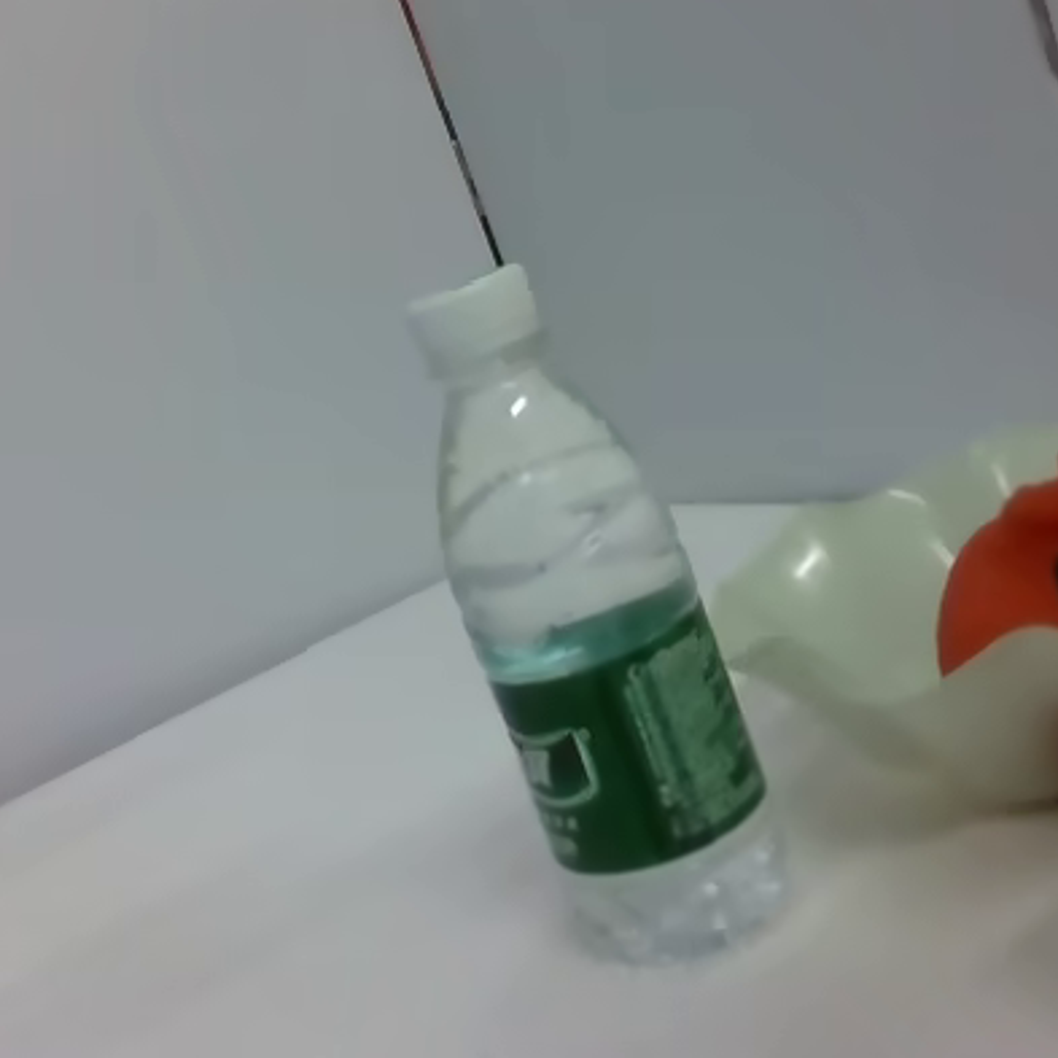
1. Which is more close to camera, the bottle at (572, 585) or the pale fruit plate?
bottle
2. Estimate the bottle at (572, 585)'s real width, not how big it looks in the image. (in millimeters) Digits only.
58
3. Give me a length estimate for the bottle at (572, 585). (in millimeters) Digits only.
181
